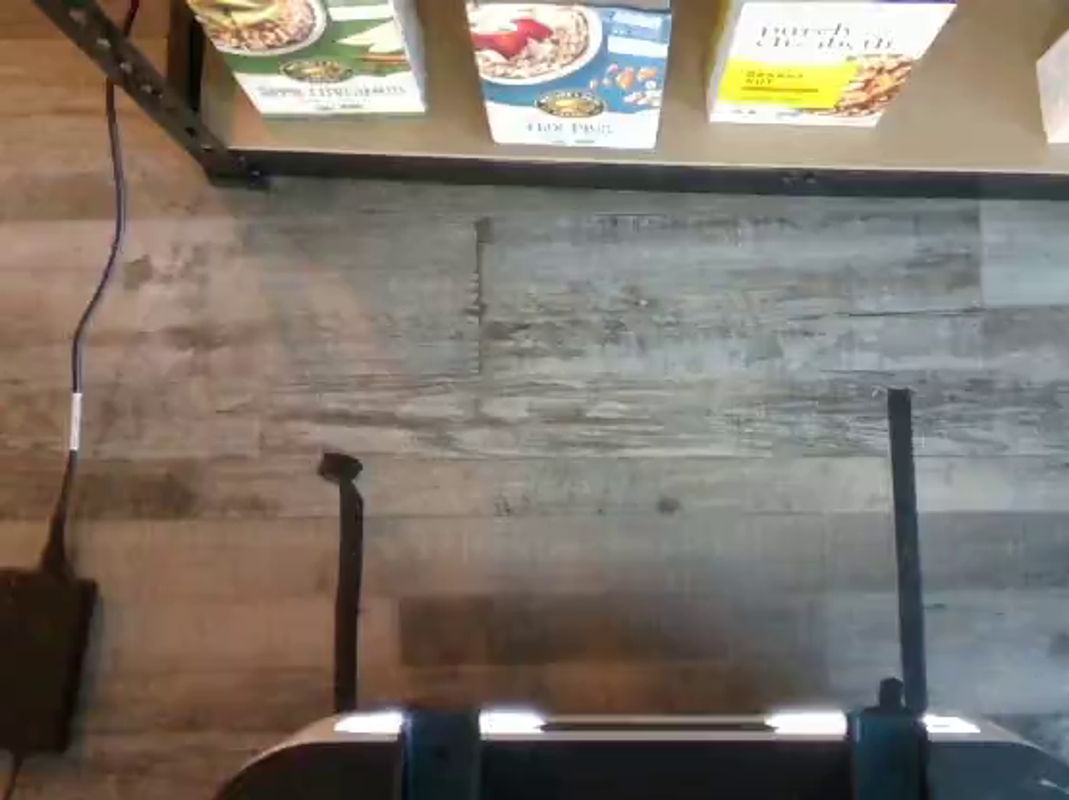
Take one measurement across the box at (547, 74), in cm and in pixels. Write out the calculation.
True size ≈ 12.4 cm
Edges: (479, 74), (664, 74)
Size in pixels = 664 - 479 = 185 px
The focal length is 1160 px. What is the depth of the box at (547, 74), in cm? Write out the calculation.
Distance = focal length × true size / size in pixels = 1160 × 12.4 / 185 = 77.8 cm
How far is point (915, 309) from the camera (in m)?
0.98
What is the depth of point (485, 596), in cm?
96.0
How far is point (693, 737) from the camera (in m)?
0.64
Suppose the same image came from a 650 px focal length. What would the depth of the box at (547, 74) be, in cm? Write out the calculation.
Distance = focal length × true size / size in pixels = 650 × 12.4 / 185 = 43.6 cm
